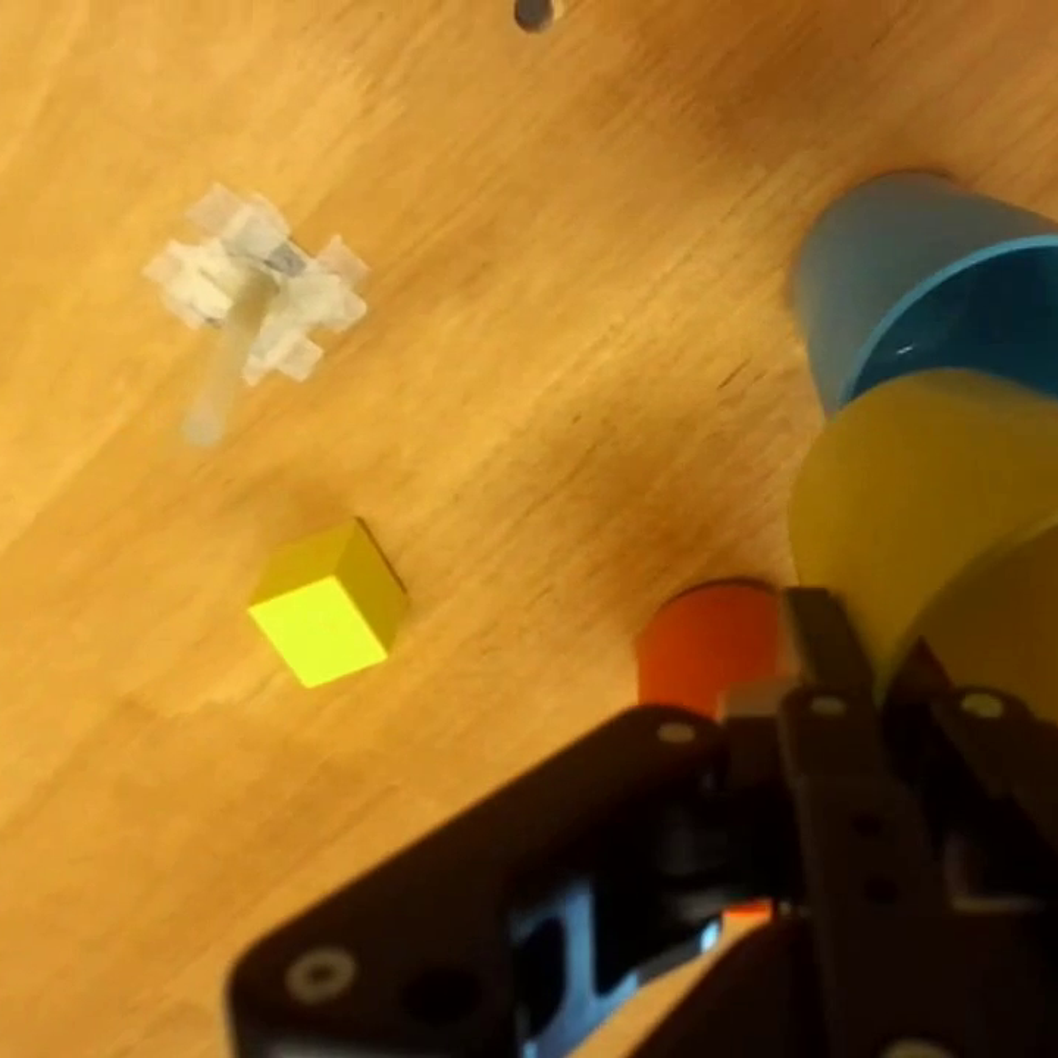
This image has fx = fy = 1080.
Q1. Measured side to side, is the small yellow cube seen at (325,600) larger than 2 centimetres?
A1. yes

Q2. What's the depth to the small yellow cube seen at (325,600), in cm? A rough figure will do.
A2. 31

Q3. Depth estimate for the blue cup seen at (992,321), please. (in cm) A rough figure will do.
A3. 29

